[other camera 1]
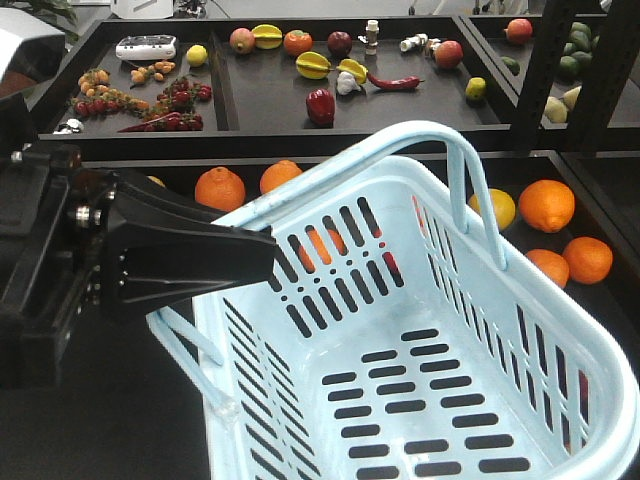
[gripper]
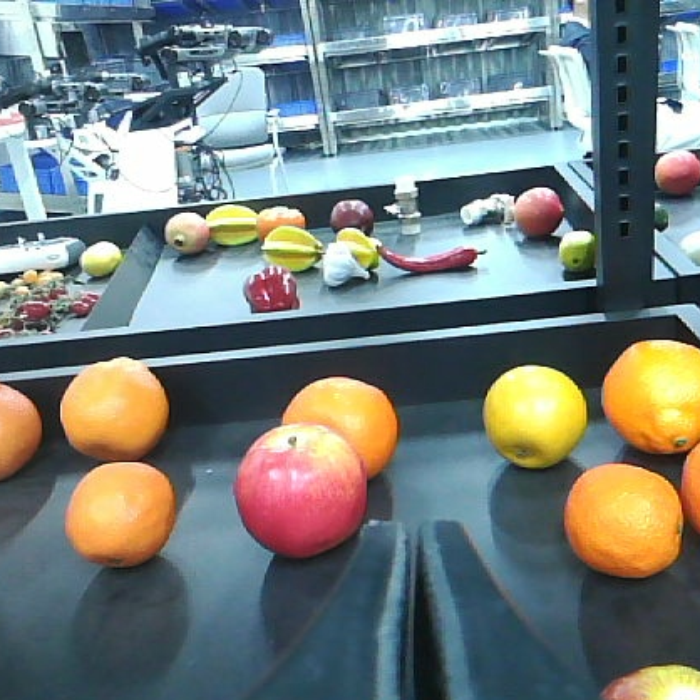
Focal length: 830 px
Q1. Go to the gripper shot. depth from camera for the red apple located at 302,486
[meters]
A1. 0.577 metres, roughly.

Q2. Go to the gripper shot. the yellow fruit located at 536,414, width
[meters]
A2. Around 0.085 metres, I'd say.

